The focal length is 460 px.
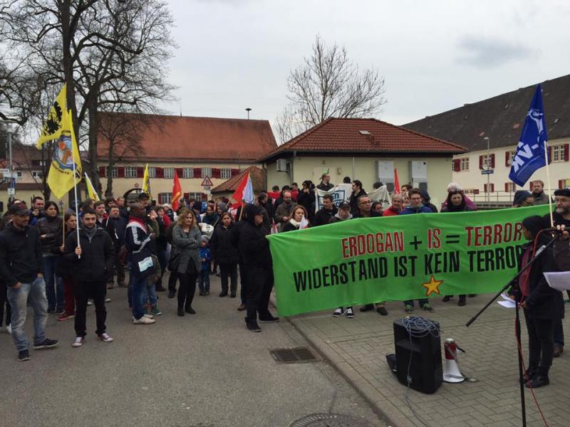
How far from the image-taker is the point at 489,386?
466 centimetres

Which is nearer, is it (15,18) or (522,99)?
(15,18)

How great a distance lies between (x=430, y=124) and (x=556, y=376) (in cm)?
6639

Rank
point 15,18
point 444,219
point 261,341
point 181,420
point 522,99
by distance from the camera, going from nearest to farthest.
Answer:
point 181,420 < point 261,341 < point 444,219 < point 15,18 < point 522,99

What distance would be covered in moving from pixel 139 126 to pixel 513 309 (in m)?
30.2

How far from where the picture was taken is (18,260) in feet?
19.1

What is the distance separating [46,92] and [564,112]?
4581 cm

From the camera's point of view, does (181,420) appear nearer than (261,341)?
Yes

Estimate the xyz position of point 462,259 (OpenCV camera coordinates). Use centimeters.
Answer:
(298, 77, 779)

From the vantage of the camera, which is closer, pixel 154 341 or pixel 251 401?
pixel 251 401

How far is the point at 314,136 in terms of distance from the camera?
23297 mm

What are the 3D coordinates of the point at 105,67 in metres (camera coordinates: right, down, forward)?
(-10.02, -8.16, 25.83)

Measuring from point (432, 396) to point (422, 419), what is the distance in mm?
510

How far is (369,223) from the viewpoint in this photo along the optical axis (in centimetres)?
750

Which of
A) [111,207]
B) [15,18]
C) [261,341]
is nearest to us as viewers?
[261,341]

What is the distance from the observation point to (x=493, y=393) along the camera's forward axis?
4.48 metres

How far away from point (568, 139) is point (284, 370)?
4700cm

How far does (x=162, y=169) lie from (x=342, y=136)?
3811 centimetres

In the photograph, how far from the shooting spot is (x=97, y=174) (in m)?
30.1

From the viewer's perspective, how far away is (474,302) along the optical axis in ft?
26.9

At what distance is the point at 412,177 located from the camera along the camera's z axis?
23969mm

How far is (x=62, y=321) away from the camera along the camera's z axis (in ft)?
25.4

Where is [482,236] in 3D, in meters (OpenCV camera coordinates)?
(3.34, 0.39, 7.83)
